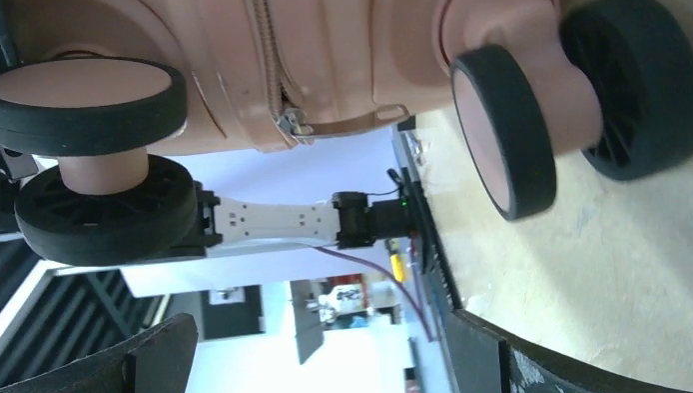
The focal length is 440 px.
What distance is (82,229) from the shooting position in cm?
12.0

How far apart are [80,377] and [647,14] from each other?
148 millimetres

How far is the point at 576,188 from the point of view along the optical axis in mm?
198

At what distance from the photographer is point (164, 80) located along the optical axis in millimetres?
121

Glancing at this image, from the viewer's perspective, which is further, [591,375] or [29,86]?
[29,86]

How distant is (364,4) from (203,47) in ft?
0.175

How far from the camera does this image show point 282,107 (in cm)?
15.5

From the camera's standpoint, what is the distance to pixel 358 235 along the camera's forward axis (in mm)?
634

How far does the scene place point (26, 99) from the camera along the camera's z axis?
10.6cm

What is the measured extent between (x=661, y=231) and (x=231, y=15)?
15.1 cm

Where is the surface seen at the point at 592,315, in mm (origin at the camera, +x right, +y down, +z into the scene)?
(108, 52, 191)

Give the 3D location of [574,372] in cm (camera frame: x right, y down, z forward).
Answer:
(3.8, 2.9, 7.1)

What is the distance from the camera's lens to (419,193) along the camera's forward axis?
656 mm

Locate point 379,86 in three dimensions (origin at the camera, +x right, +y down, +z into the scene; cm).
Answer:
(1.2, -4.0, 16.1)

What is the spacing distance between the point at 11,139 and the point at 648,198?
0.625 feet

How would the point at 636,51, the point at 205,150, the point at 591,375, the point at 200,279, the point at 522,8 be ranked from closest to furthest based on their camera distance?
the point at 591,375 < the point at 636,51 < the point at 522,8 < the point at 205,150 < the point at 200,279

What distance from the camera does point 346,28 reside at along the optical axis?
14.3cm

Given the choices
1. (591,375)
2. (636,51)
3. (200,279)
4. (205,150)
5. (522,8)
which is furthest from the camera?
(200,279)

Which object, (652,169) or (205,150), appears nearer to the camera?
(652,169)

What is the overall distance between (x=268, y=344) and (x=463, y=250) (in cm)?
259.3

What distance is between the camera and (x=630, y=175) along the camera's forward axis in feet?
0.404

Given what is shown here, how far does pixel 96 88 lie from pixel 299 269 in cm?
84.2

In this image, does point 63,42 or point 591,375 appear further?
point 63,42
